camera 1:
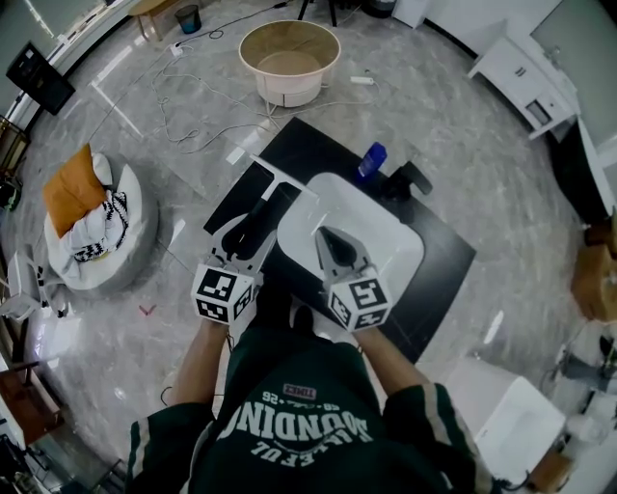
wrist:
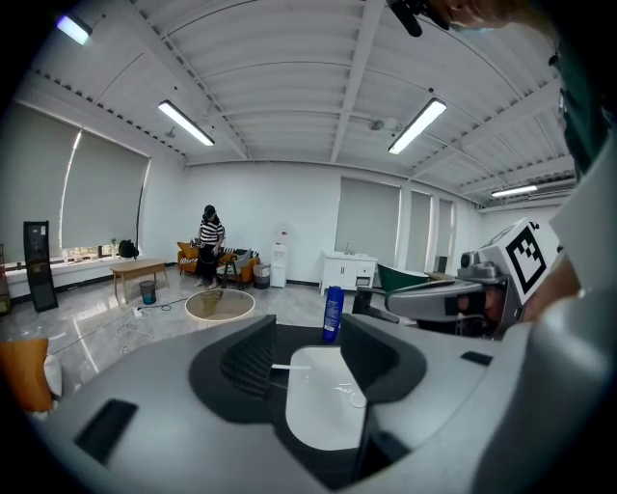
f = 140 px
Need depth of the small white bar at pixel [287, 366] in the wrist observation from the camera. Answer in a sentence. That's 0.30m.
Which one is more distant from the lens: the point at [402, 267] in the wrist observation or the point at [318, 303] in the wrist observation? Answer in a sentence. The point at [402, 267] in the wrist observation lies farther out.
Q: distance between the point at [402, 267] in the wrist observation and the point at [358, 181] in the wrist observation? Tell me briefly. About 2.26m, straight-line.
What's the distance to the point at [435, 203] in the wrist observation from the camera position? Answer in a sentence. It's roughly 3.02m from the lens.
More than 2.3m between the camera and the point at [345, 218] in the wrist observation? yes
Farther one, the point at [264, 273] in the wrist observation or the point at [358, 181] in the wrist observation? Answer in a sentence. The farther one is the point at [358, 181] in the wrist observation.
